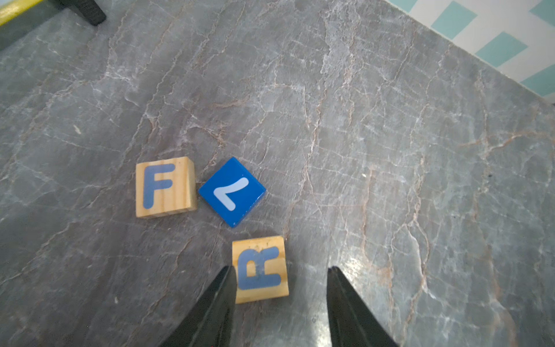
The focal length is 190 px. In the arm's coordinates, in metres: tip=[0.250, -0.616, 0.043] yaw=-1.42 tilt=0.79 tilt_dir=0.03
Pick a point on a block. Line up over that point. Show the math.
Block: at (259, 254)
Going straight down, the gripper lands at: (277, 273)
Gap right in the picture ~ -0.010 m
Gap up in the picture ~ 0.010 m
Picture right, in the arm's axes = (cos(yaw), sin(yaw)) = (cos(-1.42), sin(-1.42)) = (0.150, -0.989)
Picture up, in the arm's axes = (-sin(yaw), cos(yaw)) = (0.989, 0.150)
Move = gap right * picture right + gap up * picture up = -0.010 * (0.150, -0.989) + 0.010 * (0.989, 0.150) = (0.008, 0.011) m
Target = tip + move = (0.250, -0.616) + (0.008, 0.011) = (0.258, -0.605) m
Distance to move = sqrt(0.008**2 + 0.011**2) = 0.014 m
Lined up already (within 0.02 m)? 0.014 < 0.02, so yes
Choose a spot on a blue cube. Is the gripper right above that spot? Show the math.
Blue cube: at (232, 190)
Going straight down, the gripper lands at: (277, 273)
Gap right in the picture ~ -0.027 m
Gap up in the picture ~ 0.043 m
Picture right, in the arm's axes = (cos(yaw), sin(yaw)) = (cos(-1.42), sin(-1.42)) = (0.150, -0.989)
Picture up, in the arm's axes = (-sin(yaw), cos(yaw)) = (0.989, 0.150)
Move = gap right * picture right + gap up * picture up = -0.027 * (0.150, -0.989) + 0.043 * (0.989, 0.150) = (0.038, 0.033) m
Target = tip + move = (0.250, -0.616) + (0.038, 0.033) = (0.288, -0.583) m
Distance to move = sqrt(0.038**2 + 0.033**2) = 0.050 m
Lined up (within 0.02 m)? 0.050 >= 0.02, so no
